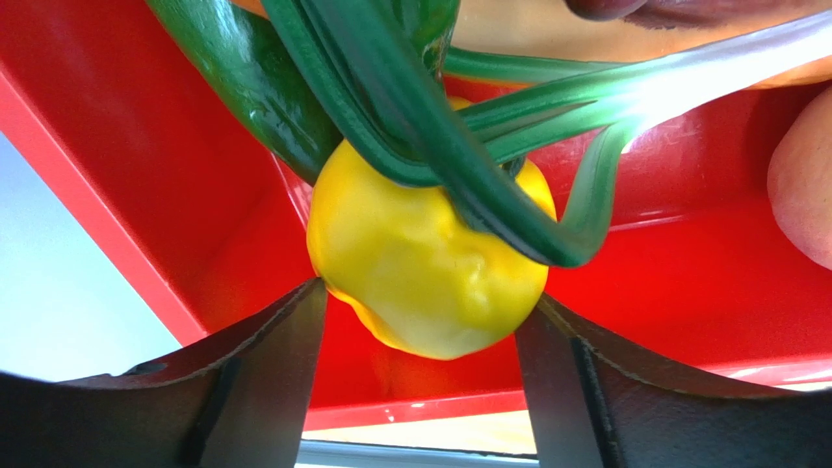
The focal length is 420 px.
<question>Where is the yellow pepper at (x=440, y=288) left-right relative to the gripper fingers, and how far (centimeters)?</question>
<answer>0.6 right</answer>
